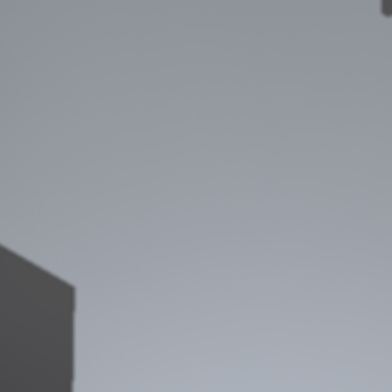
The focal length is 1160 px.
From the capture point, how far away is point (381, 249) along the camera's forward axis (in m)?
0.251

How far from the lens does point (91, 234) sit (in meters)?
0.257

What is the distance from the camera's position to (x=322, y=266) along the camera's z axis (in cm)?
25.3

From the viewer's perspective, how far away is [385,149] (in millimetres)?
248
